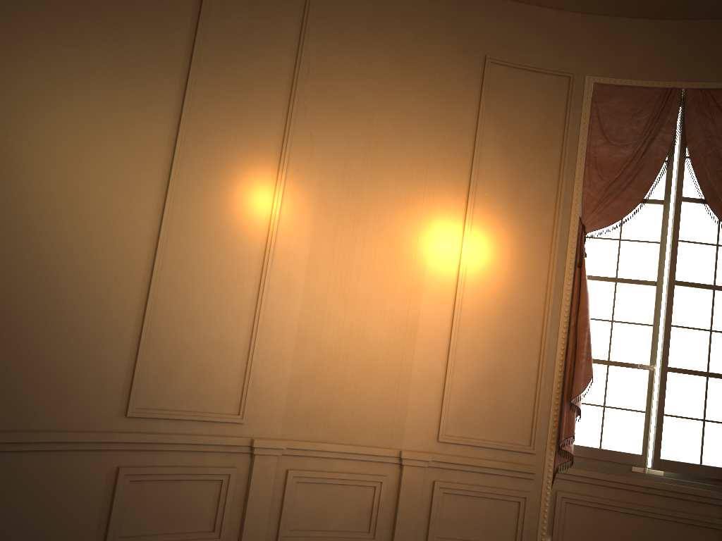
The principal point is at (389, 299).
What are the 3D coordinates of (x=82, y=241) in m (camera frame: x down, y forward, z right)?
(-0.29, 3.12, -1.54)

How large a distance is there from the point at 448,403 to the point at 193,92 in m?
2.55

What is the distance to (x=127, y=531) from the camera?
334 cm

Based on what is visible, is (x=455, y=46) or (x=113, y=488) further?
(x=455, y=46)

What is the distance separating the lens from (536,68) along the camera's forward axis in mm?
4641

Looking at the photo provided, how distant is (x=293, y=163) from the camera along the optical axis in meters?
3.99

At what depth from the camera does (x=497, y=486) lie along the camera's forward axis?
14.1ft

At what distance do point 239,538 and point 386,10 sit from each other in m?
3.61

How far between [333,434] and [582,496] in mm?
1873

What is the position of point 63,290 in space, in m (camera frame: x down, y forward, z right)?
(-0.04, 3.06, -1.60)

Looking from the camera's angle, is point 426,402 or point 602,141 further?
point 602,141

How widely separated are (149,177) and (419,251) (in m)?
1.82

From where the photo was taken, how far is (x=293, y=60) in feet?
13.1

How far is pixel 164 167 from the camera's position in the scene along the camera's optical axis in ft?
11.3

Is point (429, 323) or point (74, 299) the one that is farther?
point (429, 323)

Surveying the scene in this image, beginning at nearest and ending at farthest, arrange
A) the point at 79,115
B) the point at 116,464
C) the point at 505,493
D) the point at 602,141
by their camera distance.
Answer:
the point at 79,115 → the point at 116,464 → the point at 505,493 → the point at 602,141

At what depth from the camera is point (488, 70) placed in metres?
4.58

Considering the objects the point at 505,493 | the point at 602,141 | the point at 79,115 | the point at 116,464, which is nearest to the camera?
the point at 79,115

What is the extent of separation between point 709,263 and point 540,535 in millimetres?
2273

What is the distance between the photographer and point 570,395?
14.2 feet

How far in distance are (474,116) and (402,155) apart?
646mm

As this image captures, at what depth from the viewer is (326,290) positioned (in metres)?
4.08

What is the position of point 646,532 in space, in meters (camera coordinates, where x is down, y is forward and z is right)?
(1.64, 4.38, 1.80)
